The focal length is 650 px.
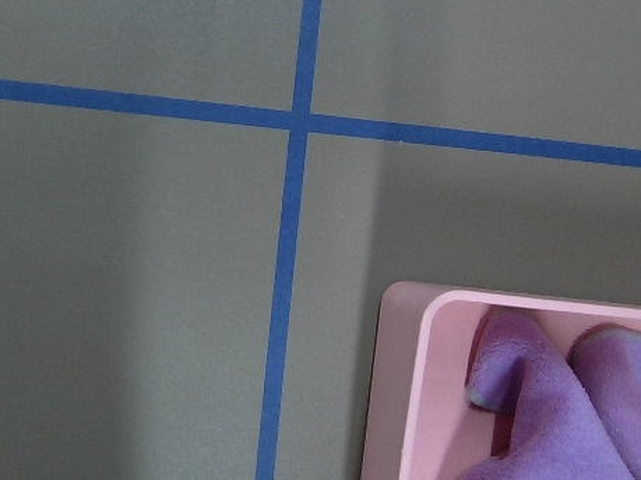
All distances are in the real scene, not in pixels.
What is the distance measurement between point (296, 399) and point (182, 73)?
18.6 cm

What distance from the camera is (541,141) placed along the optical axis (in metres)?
0.364

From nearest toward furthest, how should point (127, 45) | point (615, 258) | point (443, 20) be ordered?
1. point (127, 45)
2. point (443, 20)
3. point (615, 258)

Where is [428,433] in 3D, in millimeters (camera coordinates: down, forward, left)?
(107, 365, -59)

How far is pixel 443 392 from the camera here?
0.365 meters

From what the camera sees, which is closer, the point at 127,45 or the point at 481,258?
the point at 127,45

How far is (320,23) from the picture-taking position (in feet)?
1.122

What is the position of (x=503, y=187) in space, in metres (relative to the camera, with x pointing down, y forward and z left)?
(-0.029, 0.363, -0.102)

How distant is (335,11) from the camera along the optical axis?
34.3 centimetres

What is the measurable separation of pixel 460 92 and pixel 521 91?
35mm

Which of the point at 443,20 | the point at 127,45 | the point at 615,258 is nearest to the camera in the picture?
the point at 127,45

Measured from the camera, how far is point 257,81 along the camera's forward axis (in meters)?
0.339

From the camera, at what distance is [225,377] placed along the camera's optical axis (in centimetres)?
34.9

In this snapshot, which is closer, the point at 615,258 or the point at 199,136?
the point at 199,136

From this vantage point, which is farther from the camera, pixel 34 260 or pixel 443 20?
pixel 443 20

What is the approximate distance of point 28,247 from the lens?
1.081ft

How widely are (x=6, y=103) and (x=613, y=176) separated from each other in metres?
0.333

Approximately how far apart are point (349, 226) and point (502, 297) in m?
0.112

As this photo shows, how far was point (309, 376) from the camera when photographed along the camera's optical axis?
1.167 ft

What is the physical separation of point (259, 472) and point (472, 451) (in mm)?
119

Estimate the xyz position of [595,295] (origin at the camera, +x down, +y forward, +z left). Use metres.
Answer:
(0.031, 0.376, -0.156)

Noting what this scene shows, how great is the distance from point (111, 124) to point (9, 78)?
0.184 ft

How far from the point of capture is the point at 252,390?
1.154 ft
